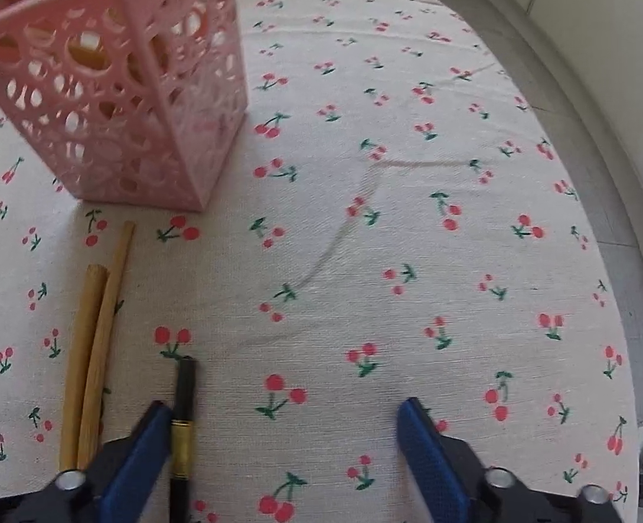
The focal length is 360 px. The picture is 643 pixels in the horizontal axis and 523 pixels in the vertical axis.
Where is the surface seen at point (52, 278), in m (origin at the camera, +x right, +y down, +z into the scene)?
(-0.115, 0.003, 0.126)

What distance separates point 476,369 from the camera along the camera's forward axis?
12.4 cm

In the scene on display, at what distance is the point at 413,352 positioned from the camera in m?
0.125

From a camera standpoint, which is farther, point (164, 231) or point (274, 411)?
point (164, 231)

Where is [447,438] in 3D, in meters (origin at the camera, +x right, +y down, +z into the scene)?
(0.037, 0.048, 0.090)

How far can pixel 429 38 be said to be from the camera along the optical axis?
8.29 inches

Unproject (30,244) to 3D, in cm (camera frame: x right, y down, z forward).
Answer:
(-13.6, -1.4, 13.2)

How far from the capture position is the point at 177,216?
0.461 feet

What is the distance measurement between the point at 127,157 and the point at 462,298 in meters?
0.133

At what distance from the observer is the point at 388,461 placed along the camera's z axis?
10.9cm

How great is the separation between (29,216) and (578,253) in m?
0.273

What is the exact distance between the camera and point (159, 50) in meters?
0.078

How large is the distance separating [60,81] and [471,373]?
16.9 cm

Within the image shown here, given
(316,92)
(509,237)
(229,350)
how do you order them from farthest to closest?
(316,92)
(509,237)
(229,350)

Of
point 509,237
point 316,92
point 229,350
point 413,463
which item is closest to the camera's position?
point 413,463

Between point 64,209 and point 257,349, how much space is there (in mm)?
116

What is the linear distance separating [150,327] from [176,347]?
0.013 m

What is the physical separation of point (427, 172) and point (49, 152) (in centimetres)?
15.8

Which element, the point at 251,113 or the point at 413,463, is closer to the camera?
the point at 413,463

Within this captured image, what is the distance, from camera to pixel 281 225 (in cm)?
14.1

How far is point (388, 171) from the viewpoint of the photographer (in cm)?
15.6

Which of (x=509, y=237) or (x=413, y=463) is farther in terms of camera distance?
(x=509, y=237)

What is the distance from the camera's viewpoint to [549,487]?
105 millimetres
